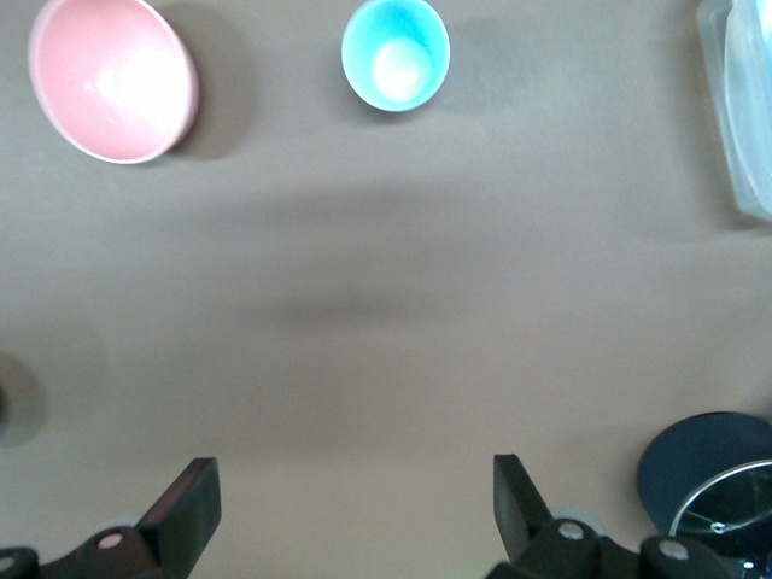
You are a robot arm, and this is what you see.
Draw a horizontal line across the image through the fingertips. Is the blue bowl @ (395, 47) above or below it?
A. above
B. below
A
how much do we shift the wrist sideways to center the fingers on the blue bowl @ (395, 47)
right: 1.8 centimetres
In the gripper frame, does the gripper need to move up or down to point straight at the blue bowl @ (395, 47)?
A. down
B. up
B
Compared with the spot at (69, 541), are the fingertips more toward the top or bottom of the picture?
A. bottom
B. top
B
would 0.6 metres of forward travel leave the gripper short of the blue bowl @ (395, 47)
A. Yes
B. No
B
